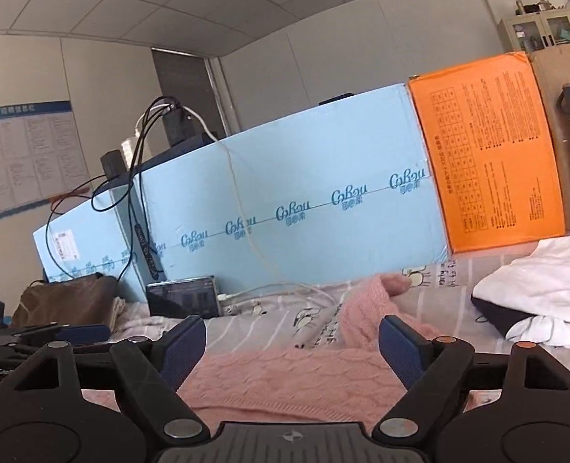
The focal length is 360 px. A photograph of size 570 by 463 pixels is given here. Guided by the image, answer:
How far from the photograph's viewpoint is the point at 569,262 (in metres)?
0.304

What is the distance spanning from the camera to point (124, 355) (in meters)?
0.082

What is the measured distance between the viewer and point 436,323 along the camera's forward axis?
13.70 inches

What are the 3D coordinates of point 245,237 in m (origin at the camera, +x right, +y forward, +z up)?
(-0.061, 0.573, -0.009)

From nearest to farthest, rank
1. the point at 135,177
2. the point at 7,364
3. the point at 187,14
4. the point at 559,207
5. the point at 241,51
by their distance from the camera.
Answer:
the point at 7,364, the point at 559,207, the point at 135,177, the point at 187,14, the point at 241,51

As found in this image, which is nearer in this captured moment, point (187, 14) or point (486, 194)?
point (486, 194)

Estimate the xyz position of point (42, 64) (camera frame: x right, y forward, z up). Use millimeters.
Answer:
(-1917, 2208, 1324)

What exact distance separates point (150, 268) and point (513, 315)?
2.065 ft

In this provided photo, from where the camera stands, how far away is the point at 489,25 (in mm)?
3046

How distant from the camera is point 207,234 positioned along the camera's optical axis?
58.8 centimetres

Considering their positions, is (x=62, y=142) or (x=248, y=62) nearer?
(x=62, y=142)

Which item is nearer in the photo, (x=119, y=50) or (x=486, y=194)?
(x=486, y=194)

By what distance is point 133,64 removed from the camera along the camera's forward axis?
10.284 ft

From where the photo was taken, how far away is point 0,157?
73.86 inches

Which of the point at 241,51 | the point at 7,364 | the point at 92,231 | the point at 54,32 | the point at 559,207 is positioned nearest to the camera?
the point at 7,364

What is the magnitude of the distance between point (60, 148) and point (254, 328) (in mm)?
2590

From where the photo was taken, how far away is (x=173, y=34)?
3.293 meters

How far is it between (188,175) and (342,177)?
0.245 metres

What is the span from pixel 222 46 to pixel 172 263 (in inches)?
165.32

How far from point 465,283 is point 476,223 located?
131mm

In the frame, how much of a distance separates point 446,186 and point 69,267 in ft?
2.828

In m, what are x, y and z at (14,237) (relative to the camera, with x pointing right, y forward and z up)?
(-1.756, 1.916, -0.037)

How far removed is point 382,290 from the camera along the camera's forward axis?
1.147ft
